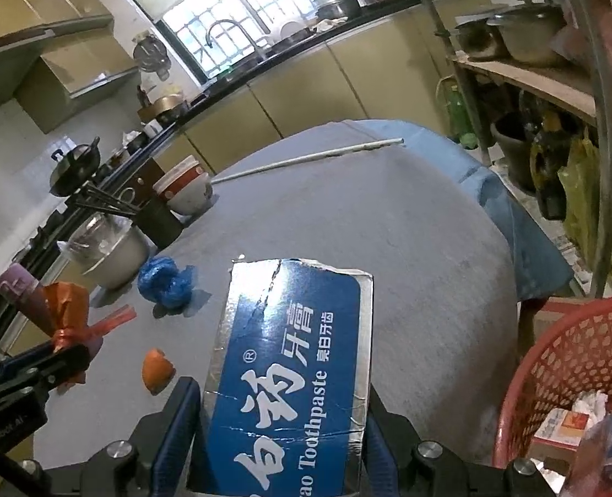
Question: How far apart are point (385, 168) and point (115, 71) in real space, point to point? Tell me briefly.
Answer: As the crow flies, point (385, 168) to point (115, 71) is 79.0 inches.

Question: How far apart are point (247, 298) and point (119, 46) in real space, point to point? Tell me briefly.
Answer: As the crow flies, point (247, 298) to point (119, 46) is 96.1 inches.

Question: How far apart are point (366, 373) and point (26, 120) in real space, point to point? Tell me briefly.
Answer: As the crow flies, point (366, 373) to point (26, 120) is 80.8 inches.

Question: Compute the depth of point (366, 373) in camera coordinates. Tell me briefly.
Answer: From where the picture was taken, point (366, 373) is about 4.1 inches away.

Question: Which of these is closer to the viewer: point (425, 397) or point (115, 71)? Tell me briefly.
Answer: Of point (425, 397) and point (115, 71), the shallower in depth is point (425, 397).

